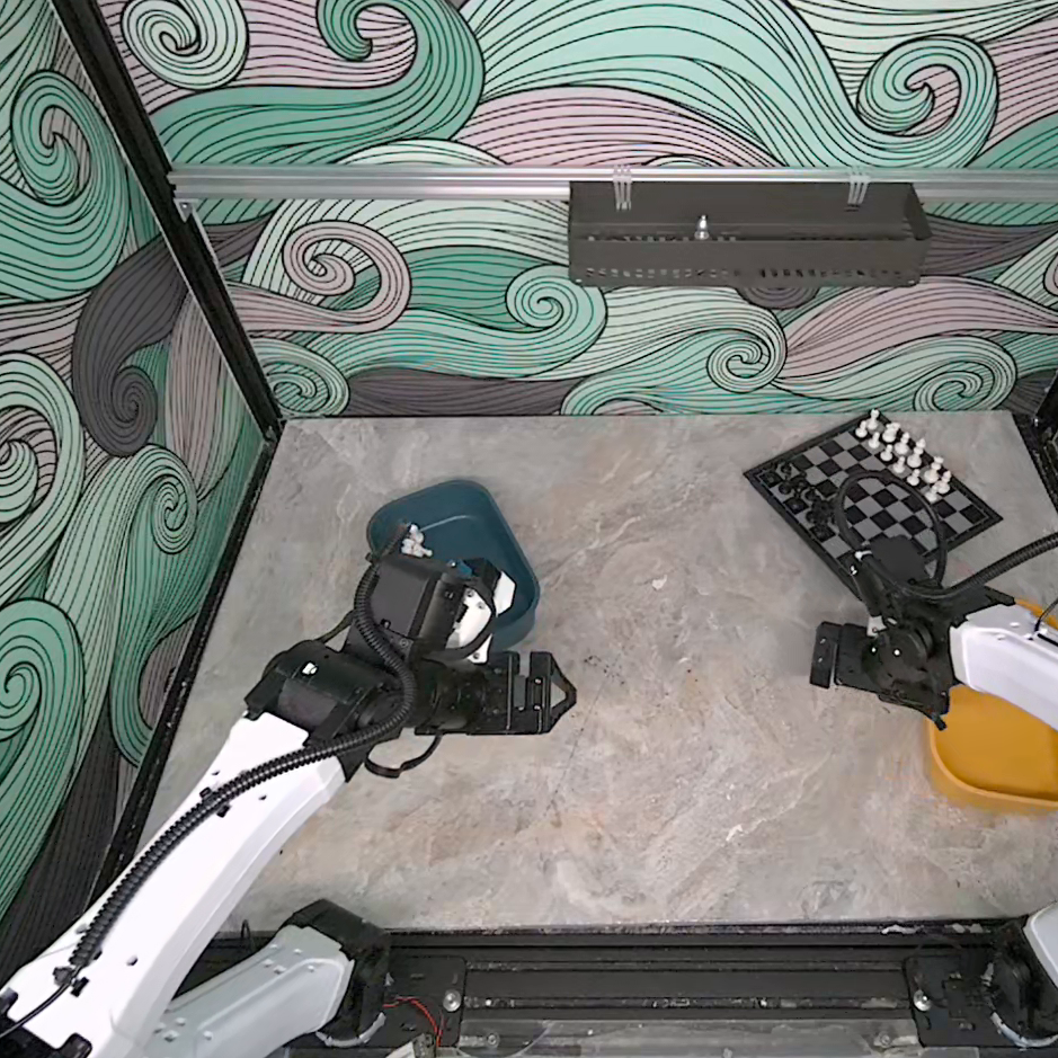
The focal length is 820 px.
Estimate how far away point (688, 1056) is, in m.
0.722
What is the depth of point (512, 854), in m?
0.838
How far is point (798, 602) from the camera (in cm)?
104.2
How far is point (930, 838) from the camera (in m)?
0.851
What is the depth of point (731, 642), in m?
1.008
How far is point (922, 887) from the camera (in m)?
0.822
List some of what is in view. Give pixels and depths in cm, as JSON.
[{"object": "black base rail", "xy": [905, 988], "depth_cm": 75.4}]
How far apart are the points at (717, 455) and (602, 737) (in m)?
0.469
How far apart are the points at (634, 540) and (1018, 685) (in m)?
0.588
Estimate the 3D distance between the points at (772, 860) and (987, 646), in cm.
36.3
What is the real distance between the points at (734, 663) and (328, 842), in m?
0.481
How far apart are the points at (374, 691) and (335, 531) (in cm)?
63.6
